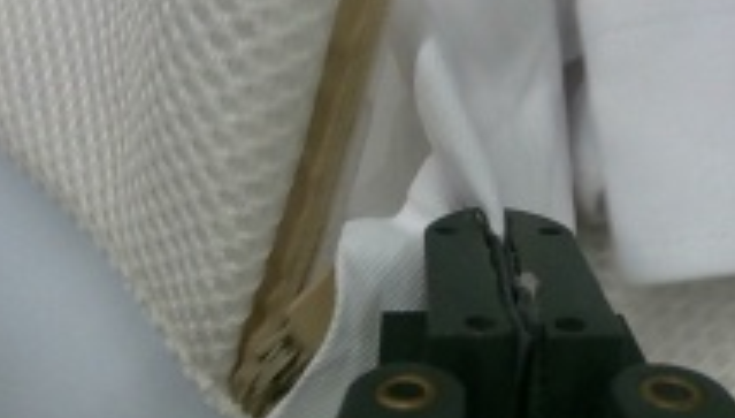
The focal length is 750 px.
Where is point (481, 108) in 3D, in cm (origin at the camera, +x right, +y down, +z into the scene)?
(2.0, -1.8, 13.2)

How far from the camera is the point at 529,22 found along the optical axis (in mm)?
136

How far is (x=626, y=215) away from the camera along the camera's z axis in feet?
0.39

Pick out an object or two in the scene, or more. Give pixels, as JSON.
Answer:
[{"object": "mesh bag", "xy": [94, 67]}]

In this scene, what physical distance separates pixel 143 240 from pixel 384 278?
4.6 centimetres

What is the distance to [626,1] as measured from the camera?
0.13m

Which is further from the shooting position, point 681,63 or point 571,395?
point 681,63

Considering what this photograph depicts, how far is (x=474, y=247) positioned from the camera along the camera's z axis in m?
0.10

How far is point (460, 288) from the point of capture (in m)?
0.09

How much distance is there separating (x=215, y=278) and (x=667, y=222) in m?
0.07

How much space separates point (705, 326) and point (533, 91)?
0.168ft

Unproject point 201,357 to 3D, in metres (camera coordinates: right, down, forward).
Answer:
(-0.025, 0.023, 0.119)

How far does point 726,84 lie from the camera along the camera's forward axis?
12.3cm

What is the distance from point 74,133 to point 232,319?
0.189ft

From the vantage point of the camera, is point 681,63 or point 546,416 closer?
point 546,416

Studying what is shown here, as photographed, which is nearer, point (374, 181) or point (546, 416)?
point (546, 416)

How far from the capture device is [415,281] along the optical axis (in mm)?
105

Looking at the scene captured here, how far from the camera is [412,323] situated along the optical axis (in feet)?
0.29
